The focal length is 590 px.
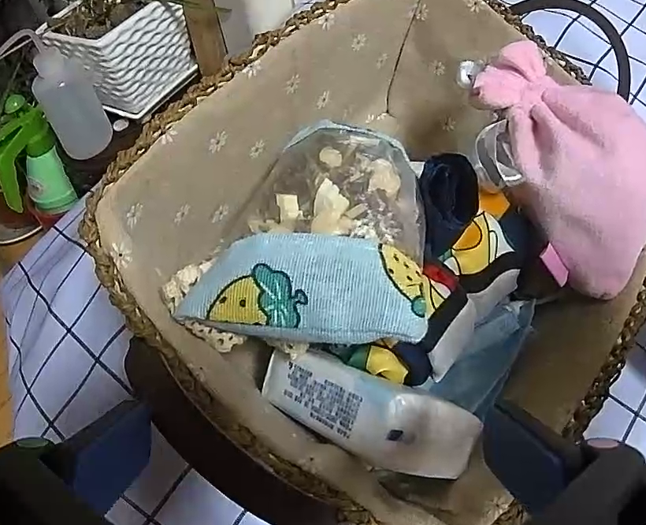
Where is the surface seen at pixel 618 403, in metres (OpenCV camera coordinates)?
(0.158, 0.075, 0.282)

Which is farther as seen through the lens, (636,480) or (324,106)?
(324,106)

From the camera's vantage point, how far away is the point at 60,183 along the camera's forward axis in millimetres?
755

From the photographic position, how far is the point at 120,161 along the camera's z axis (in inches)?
7.67

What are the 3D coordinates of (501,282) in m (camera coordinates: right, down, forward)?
(0.073, 0.008, 0.235)

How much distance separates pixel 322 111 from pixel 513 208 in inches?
4.13

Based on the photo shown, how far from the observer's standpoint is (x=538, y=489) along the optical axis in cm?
10.3

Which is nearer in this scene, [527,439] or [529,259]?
[527,439]

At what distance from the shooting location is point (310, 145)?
0.23 m

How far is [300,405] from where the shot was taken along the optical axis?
0.713ft

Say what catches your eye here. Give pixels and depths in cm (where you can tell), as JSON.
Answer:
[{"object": "pink drawstring pouch", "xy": [592, 177], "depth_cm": 21.8}, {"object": "white tissue pack", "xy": [371, 406], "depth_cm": 19.2}, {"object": "clear snack bag", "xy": [347, 185]}, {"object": "squeeze bottle", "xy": [72, 98], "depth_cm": 56.4}, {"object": "light blue cartoon cloth", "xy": [308, 296], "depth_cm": 18.3}, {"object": "woven basket", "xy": [190, 91]}]

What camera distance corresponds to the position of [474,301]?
22.8 cm

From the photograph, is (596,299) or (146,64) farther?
(146,64)

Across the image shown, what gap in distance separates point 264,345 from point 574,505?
0.16 meters

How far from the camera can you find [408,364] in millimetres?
207

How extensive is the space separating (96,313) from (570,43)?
14.08 inches

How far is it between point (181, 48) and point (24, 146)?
0.28 m

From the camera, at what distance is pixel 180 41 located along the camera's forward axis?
0.61m
